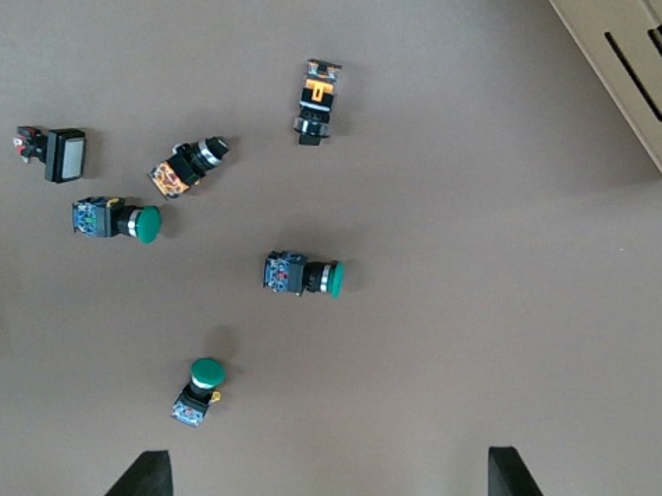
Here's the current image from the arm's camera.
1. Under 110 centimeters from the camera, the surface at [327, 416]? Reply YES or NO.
YES
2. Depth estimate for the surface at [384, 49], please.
49.4 centimeters
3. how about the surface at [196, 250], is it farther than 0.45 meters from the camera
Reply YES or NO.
YES
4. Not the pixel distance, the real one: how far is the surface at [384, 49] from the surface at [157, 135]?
23.6 centimeters
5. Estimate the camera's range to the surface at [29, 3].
51.7 centimeters
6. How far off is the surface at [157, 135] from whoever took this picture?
54.5 centimeters
